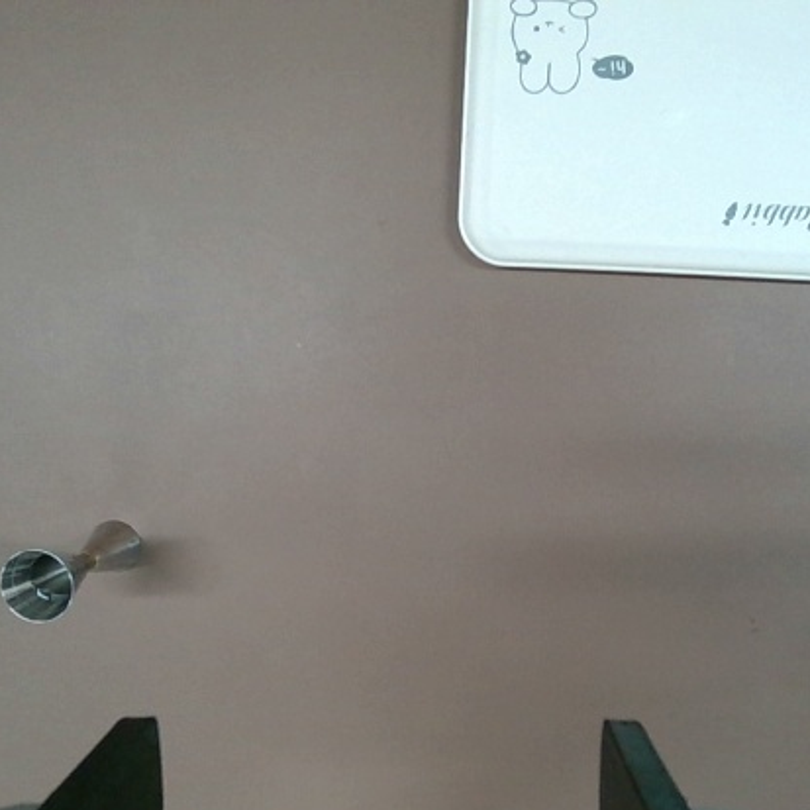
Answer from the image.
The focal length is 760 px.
how much left or right till im lined up with the jigger
a. 24.0 cm to the left b. 24.0 cm to the right
Answer: a.
How far must you still advance to be level with the jigger?
a. 32.1 cm b. 20.1 cm c. 51.1 cm d. 81.4 cm
Answer: a.
